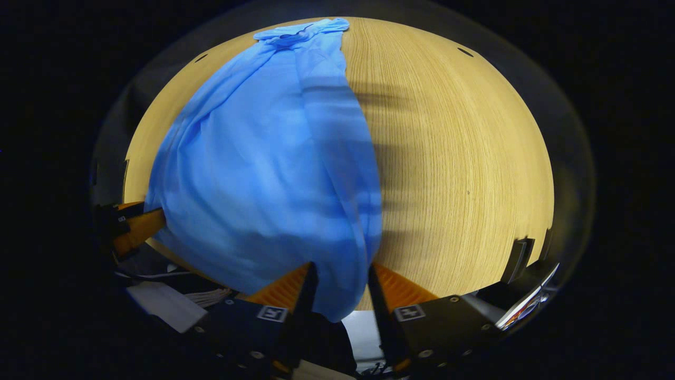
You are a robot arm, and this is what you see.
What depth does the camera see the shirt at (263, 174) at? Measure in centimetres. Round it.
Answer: 14cm
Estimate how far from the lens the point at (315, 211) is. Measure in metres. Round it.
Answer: 0.13m
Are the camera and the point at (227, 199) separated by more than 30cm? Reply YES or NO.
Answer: NO
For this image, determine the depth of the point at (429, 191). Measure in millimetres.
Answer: 131mm
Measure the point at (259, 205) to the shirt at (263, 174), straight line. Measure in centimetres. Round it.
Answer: 3cm
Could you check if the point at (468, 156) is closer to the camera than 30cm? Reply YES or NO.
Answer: YES
